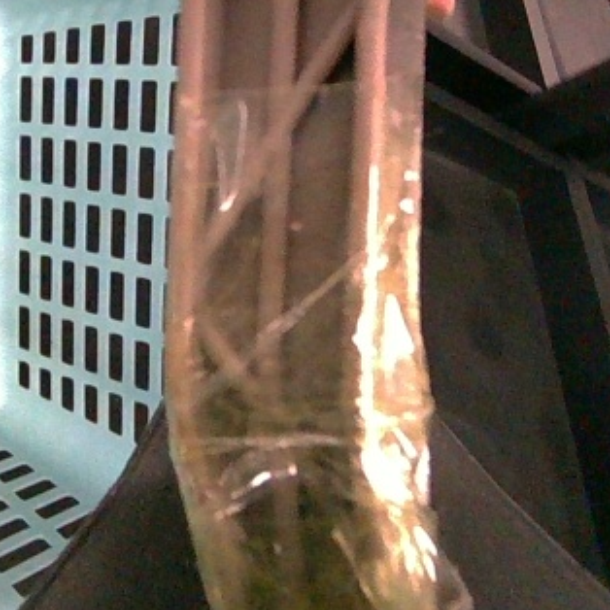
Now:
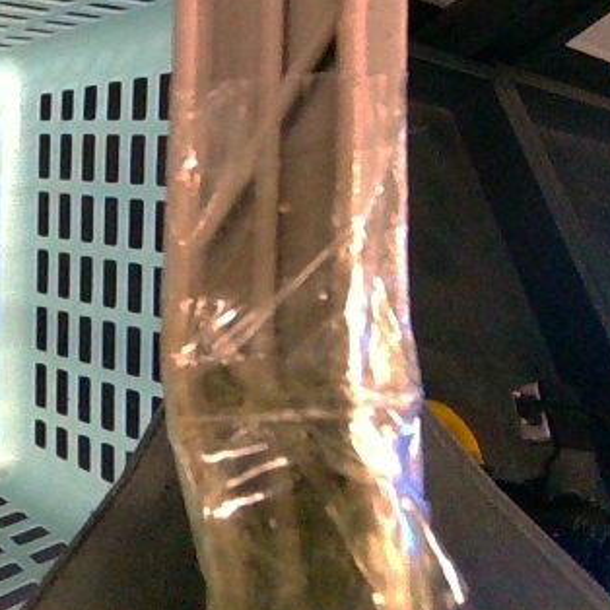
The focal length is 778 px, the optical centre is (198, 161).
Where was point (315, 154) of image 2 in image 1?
moved
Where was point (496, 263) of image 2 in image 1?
[540, 351]
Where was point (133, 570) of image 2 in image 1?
on the gripper
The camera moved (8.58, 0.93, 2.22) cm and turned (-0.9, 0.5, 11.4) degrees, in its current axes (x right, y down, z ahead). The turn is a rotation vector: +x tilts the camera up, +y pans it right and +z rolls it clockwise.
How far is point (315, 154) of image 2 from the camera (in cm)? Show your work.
In image 1: it moved, so can't triangulate
Depth ≈ 6.9 cm
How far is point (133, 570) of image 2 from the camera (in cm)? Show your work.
In image 1: it moves with the camera, so can't triangulate
Depth ≈ 6.0 cm
